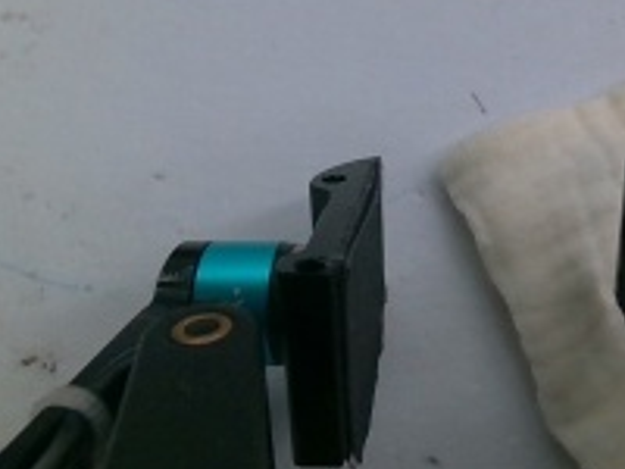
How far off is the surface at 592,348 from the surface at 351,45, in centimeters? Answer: 7.3 cm
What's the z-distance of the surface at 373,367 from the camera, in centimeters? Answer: 9.1 cm
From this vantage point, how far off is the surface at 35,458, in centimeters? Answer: 6.7 cm
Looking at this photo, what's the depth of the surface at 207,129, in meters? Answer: 0.124 m
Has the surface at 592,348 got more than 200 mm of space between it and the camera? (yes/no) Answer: no
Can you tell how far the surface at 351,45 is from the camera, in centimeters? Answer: 13.4 cm
